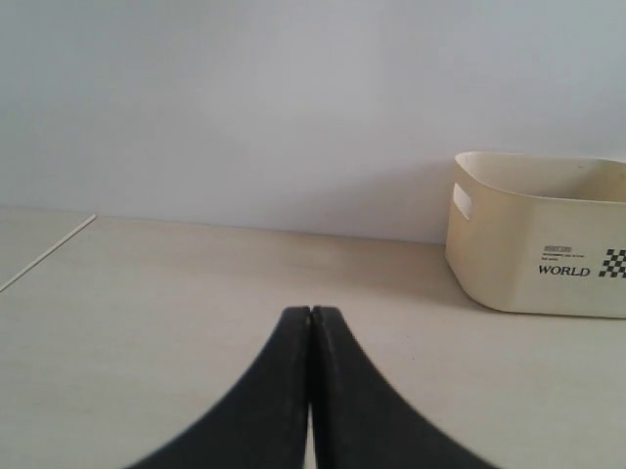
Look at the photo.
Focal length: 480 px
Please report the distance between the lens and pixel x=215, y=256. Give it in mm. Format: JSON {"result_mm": 643}
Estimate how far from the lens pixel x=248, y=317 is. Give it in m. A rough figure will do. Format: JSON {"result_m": 0.52}
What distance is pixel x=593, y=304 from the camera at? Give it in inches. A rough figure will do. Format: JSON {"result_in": 21}
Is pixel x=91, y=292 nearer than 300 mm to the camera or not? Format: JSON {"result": false}
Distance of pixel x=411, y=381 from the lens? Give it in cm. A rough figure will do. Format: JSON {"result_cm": 44}
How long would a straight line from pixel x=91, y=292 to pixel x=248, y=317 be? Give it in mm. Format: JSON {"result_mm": 185}
